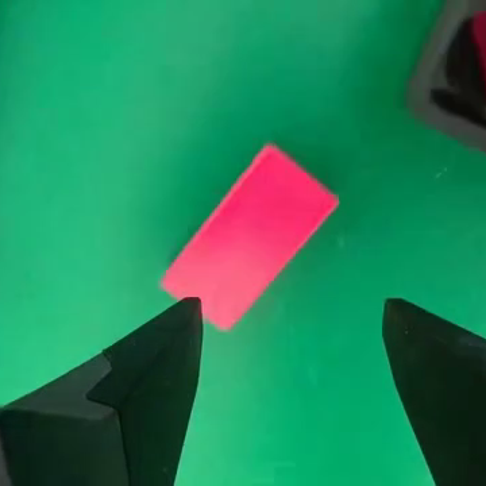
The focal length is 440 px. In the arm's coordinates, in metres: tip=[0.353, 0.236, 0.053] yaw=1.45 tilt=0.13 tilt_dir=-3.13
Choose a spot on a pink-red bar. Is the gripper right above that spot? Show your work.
Pink-red bar: at (277, 204)
Spot straight below the gripper: (284, 256)
Offset right in the picture ~ -0.004 m
Offset up in the picture ~ 0.024 m
Picture right, in the arm's axes = (cos(yaw), sin(yaw)) = (cos(1.45), sin(1.45)) = (0.121, 0.993)
Picture up, in the arm's axes = (-sin(yaw), cos(yaw)) = (-0.993, 0.121)
Move = offset right * picture right + offset up * picture up = -0.004 * (0.121, 0.993) + 0.024 * (-0.993, 0.121) = (-0.024, -0.001) m
New position = tip + move = (0.353, 0.236) + (-0.024, -0.001) = (0.329, 0.235) m
Distance to move = sqrt((-0.024)**2 + (-0.001)**2) = 0.024 m
Lined up (within 0.02 m)? 0.024 >= 0.02, so no
